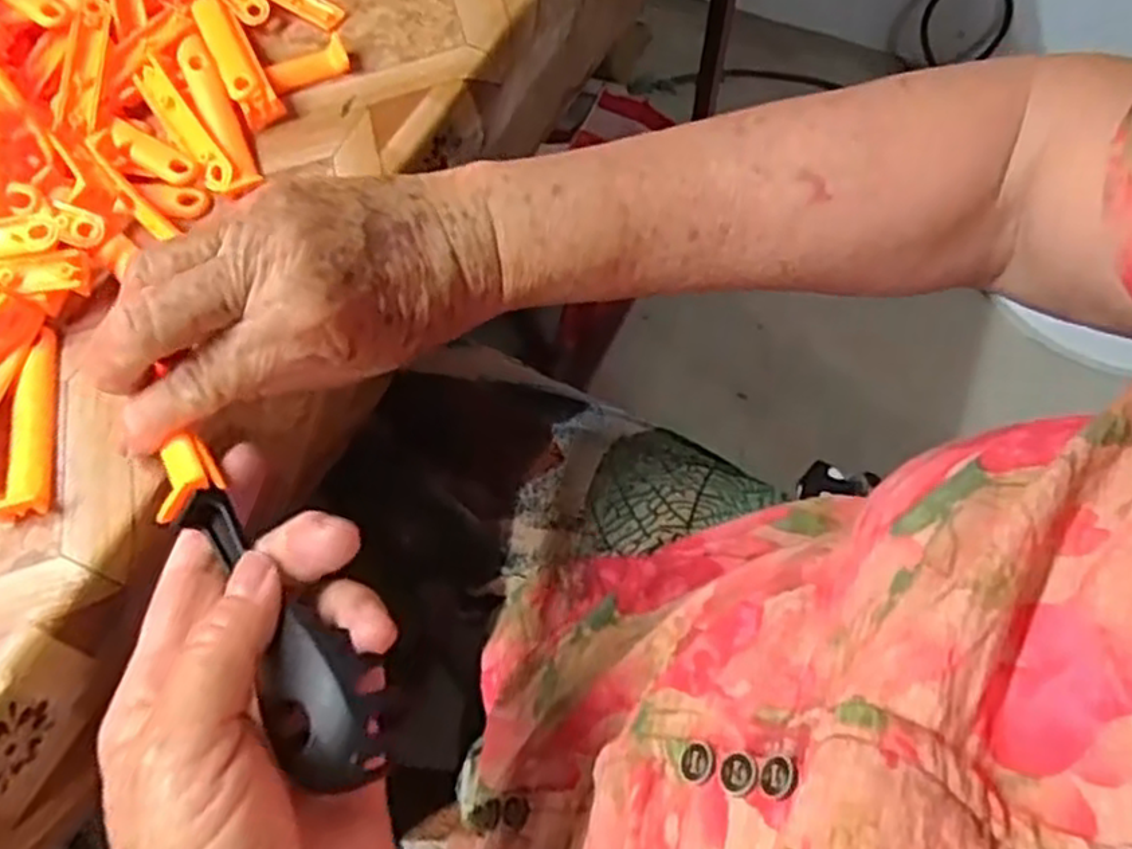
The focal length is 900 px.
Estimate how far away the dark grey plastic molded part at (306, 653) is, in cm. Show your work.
Edge pixels: (212, 486), (341, 794)
Physical size ~ 9.8 cm
Size in the image = sqrt((341 - 212)**2 + (794 - 486)**2) = 334 px
Distance from the camera = focal length * physical size / size in the image = 900 * 9.8 / 334 = 26.4 cm
